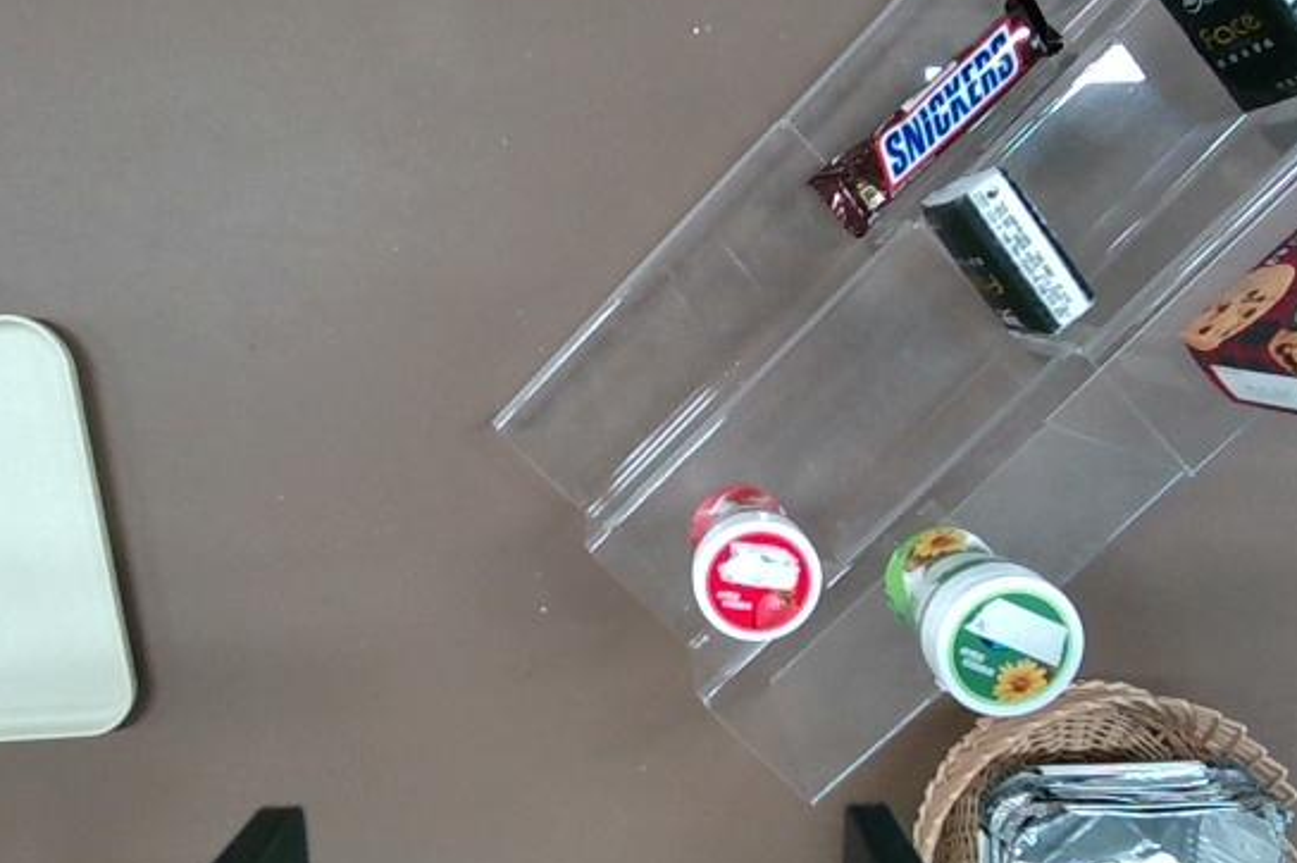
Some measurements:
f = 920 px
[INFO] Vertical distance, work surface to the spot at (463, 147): 0.0 centimetres
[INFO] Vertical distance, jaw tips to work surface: 40.8 centimetres
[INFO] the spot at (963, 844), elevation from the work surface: 6.1 centimetres
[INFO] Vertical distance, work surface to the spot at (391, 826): 0.0 centimetres
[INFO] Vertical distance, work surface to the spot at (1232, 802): 6.6 centimetres
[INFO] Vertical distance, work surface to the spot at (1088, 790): 7.4 centimetres
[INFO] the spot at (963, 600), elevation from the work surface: 23.3 centimetres
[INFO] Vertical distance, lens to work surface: 54.9 centimetres
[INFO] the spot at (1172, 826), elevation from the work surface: 5.9 centimetres
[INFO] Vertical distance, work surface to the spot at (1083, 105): 1.5 centimetres
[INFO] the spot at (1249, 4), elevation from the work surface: 13.5 centimetres
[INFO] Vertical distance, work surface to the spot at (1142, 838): 5.7 centimetres
